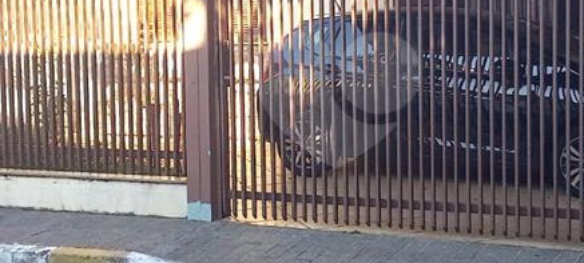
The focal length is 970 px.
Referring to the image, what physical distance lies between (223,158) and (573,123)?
107 inches

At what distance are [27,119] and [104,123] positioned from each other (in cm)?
79

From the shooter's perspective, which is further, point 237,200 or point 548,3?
point 237,200

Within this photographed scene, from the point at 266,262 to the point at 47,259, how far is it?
1.61 m

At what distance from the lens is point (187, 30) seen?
24.9 feet

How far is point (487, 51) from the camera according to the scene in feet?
22.3

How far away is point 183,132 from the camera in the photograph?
781 centimetres

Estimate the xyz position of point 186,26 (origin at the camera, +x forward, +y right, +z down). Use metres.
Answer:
(7.58, -0.82, -0.82)

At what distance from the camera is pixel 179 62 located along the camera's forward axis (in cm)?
781

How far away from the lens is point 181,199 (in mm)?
7822

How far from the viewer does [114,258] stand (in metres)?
6.80

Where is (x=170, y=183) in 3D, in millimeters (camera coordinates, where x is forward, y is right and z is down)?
(7846, -968, 415)

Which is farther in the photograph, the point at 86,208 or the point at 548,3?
the point at 86,208

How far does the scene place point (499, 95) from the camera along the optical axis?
6.78 meters

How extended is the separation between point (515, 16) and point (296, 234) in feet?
7.49

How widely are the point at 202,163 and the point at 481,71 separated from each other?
2308 millimetres

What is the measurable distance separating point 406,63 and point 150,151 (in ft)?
7.48

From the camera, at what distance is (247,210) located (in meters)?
7.76

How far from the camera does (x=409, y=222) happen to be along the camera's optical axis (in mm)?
7245

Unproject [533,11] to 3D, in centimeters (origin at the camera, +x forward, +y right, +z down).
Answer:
(655, 165, -82)
